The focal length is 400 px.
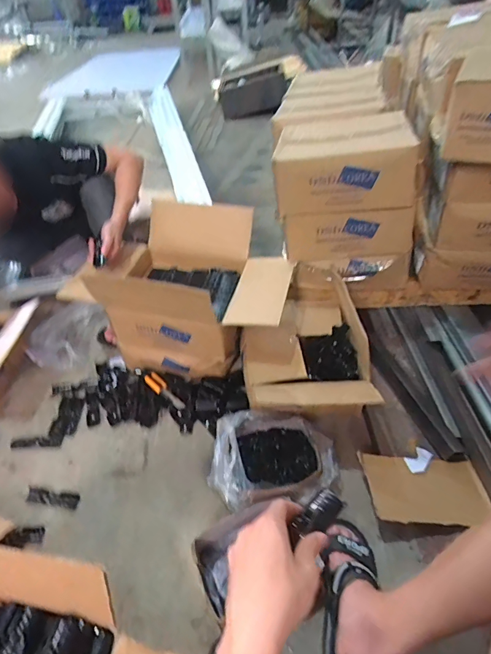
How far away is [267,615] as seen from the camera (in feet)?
1.040

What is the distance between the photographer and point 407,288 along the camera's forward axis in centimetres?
114.3

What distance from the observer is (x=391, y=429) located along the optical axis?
3.128ft

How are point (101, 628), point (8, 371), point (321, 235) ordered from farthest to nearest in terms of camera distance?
point (8, 371) > point (321, 235) > point (101, 628)

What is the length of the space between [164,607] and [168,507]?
18.8 centimetres

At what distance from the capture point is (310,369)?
969mm

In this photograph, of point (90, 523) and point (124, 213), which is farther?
point (124, 213)

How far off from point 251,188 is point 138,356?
0.958 metres

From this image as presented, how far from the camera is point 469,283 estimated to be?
107.4 centimetres

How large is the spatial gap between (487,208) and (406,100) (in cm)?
65.8

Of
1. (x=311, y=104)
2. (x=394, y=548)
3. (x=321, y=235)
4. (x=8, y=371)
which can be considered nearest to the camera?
(x=394, y=548)

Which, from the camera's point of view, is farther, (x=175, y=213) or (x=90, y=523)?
(x=175, y=213)

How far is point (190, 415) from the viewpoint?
1.008m

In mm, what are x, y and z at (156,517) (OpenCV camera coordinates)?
(-193, 414, 860)

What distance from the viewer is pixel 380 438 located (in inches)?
35.85

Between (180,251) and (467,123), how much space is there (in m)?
0.780

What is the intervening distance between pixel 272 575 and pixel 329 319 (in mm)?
848

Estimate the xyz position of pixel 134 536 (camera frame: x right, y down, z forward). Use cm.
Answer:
(-23.5, 44.2, 83.4)

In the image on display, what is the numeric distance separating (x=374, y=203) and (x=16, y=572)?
97.1 cm

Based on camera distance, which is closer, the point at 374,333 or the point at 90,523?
the point at 90,523

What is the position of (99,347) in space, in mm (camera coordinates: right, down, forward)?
(-450, 64, 1222)

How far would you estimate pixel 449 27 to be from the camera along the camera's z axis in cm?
116.2

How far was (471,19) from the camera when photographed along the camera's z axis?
1111mm
